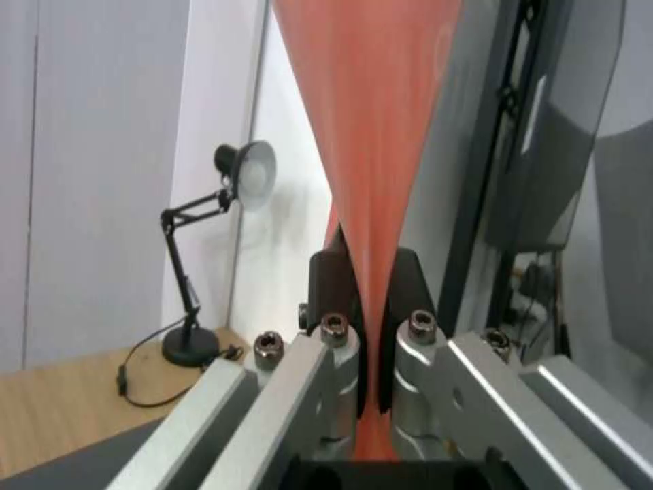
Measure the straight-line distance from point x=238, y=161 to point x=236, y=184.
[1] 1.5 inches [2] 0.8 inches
1
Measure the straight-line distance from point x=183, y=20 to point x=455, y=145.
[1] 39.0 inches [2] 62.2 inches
1
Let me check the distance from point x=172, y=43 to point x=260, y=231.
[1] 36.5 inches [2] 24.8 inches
2
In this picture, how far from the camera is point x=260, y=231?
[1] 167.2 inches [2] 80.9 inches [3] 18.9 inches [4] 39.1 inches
4
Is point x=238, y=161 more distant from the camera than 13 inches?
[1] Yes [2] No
1
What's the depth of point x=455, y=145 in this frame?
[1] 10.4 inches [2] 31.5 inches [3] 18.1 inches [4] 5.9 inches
2
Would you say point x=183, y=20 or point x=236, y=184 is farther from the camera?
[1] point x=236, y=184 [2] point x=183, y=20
2
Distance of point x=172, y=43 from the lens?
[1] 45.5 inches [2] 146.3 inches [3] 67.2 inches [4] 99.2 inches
1
